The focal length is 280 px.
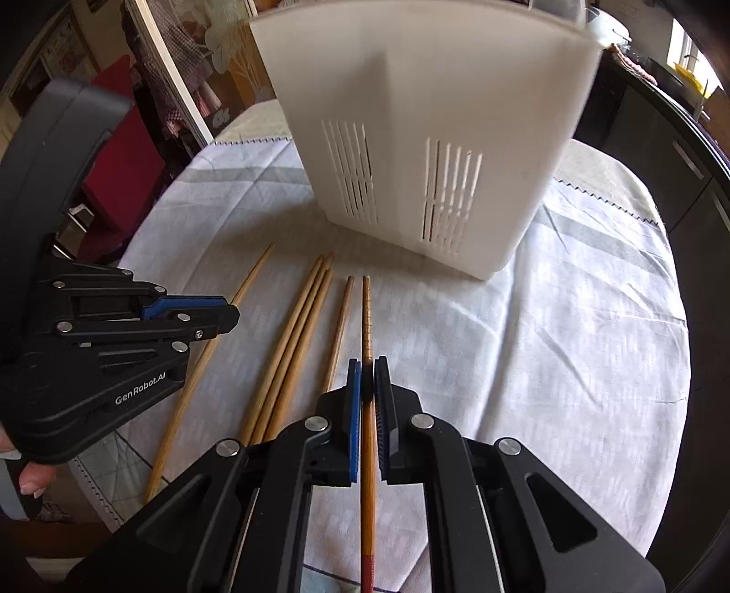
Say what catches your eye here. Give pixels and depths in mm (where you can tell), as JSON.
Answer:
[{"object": "darker chopstick", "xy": [366, 310]}, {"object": "white slotted caddy", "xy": [424, 136], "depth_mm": 99}]

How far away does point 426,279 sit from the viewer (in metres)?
0.181

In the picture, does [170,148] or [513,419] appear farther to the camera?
[170,148]

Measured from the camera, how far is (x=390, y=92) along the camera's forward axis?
8.5cm

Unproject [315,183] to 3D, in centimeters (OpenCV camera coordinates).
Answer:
(-3.1, -7.7, 17.1)

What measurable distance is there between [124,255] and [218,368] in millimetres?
225

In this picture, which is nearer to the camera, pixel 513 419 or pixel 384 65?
pixel 384 65

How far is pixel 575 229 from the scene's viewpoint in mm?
182

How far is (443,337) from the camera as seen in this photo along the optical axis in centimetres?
16.3

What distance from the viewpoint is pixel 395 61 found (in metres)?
0.071

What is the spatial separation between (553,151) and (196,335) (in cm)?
17.3

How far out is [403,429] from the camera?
0.266ft

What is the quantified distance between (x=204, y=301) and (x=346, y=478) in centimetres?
12.9

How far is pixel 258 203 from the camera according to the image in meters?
0.233

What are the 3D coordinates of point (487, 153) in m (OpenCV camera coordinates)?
(0.048, -0.057, 0.090)

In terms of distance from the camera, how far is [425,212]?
14.5cm

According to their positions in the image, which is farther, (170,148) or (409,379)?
(170,148)
